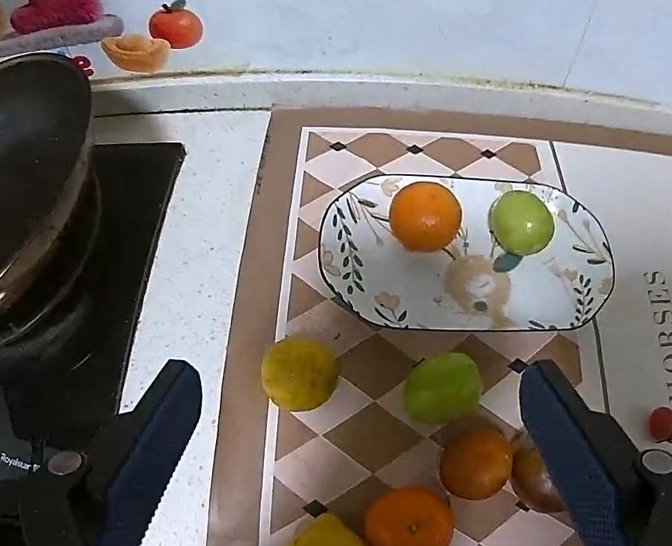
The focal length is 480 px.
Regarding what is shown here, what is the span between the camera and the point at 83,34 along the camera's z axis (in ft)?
1.434

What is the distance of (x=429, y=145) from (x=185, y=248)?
27.8 cm

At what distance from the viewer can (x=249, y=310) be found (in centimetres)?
41.1

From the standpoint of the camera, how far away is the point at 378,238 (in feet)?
1.424

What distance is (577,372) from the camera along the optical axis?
0.374 m

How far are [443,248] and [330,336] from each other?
0.404 ft

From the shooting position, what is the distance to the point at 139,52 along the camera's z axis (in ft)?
1.532

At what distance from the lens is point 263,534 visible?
0.322m

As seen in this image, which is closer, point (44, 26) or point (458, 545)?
point (458, 545)

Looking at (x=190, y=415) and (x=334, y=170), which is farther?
(x=334, y=170)

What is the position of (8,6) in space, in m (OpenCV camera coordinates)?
(-0.387, -0.295, 0.386)

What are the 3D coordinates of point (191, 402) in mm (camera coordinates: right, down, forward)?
(-36, 32, 112)

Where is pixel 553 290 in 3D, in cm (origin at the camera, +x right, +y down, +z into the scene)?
(19.9, 1.9, 40.4)

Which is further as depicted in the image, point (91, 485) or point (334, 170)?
point (334, 170)

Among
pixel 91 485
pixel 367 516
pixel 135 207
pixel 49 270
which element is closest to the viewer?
pixel 91 485

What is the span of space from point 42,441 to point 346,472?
26.7cm

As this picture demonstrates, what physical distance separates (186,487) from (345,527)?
0.131m

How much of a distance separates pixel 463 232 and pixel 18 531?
0.422 metres

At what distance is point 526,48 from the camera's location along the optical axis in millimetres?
442

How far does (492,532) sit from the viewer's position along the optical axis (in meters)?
0.317

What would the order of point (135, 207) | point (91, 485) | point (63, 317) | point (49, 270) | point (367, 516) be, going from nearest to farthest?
point (91, 485), point (367, 516), point (49, 270), point (63, 317), point (135, 207)

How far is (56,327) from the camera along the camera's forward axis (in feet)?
1.286
